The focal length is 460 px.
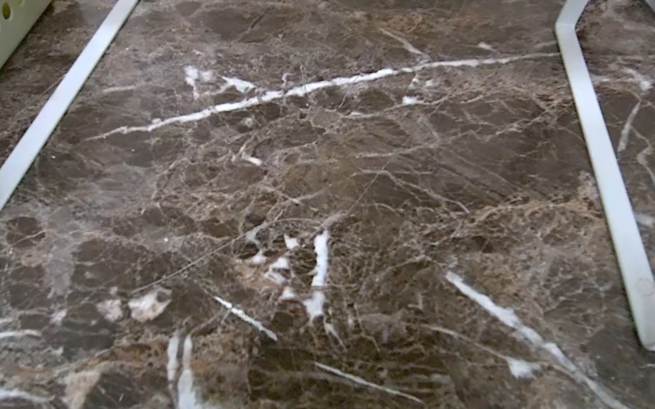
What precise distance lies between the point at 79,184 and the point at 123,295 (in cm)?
6.3

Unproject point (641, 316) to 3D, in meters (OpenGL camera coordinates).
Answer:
(0.123, -0.041, -0.194)

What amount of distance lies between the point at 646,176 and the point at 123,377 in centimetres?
25.3

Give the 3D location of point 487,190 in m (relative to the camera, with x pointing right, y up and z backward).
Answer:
(0.075, 0.006, -0.227)

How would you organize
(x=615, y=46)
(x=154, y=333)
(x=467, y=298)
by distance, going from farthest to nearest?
(x=615, y=46), (x=467, y=298), (x=154, y=333)

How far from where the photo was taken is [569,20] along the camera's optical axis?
305mm

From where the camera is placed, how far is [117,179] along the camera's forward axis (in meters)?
0.214

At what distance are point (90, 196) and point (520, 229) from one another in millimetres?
198

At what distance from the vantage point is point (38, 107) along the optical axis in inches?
9.29

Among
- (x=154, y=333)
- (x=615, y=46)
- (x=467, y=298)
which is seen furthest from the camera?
(x=615, y=46)

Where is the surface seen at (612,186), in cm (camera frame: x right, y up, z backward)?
(13.4, 0.8, -23.4)

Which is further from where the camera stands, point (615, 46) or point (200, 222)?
point (615, 46)

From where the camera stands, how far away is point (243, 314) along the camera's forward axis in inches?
7.15

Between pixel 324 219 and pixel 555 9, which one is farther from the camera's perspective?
pixel 555 9

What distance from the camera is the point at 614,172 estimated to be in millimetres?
239

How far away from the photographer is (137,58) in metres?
0.265

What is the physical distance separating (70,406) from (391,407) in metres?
0.114

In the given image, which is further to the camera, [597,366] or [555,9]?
[555,9]

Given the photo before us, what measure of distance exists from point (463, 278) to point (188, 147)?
14.2cm

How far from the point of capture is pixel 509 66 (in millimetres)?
285

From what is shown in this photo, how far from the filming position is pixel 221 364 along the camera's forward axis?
0.557 ft

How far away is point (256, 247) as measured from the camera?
0.653 feet

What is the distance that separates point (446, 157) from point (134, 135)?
16.0 centimetres
